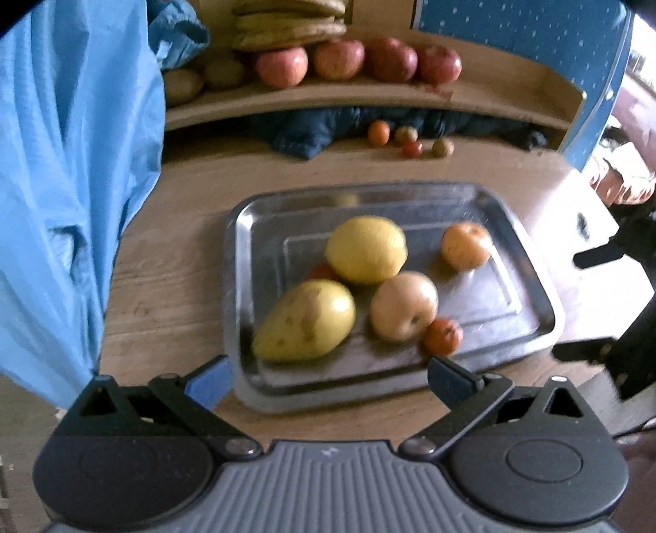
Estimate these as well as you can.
(1) Does the photo show an orange-yellow apple? Yes or no?
Solution: Yes.
(2) Point to a pale apple.
Solution: <404, 306>
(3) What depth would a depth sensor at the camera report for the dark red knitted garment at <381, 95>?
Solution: Not found.
(4) Find a cherry tomato and give the pixel.
Solution: <322, 271>
